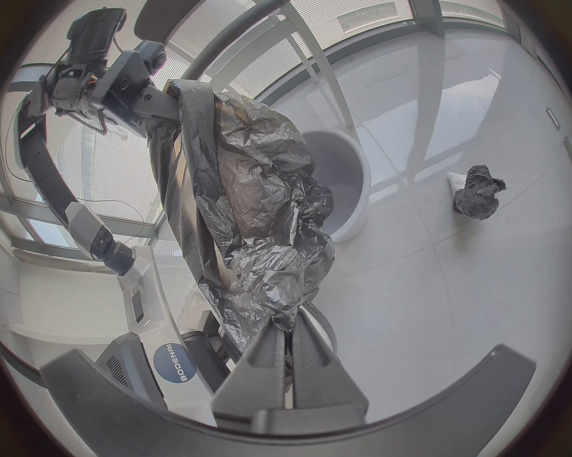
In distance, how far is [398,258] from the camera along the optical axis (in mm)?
342

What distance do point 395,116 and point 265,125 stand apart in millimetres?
528

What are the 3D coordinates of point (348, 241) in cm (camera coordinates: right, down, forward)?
(18.0, 3.6, 42.3)

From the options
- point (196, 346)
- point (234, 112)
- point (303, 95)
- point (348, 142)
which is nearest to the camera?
point (234, 112)

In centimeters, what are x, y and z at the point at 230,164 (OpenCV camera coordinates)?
(-4.4, -5.1, 11.5)

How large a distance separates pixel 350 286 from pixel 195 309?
460 mm

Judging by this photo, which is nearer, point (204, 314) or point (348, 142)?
point (348, 142)

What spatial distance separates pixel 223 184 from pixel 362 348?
522mm

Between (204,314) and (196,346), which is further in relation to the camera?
(204,314)

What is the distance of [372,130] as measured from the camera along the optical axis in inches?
16.17

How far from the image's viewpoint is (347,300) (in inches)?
15.73

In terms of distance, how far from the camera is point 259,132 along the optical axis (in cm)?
11.9

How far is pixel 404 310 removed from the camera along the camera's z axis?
30.9 centimetres

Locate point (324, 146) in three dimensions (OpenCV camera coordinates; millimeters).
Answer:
(70, -147, 251)

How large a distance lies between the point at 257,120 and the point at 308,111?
0.62 meters

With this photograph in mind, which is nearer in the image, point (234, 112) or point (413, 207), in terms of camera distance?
point (234, 112)

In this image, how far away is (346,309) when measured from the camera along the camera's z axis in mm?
395

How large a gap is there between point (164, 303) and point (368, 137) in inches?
28.71

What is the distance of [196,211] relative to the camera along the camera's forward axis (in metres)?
0.11

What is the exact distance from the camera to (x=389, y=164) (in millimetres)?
378

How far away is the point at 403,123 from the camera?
353 millimetres

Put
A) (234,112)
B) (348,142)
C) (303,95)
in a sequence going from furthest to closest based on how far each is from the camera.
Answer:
1. (303,95)
2. (348,142)
3. (234,112)

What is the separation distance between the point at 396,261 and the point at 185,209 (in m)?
0.45
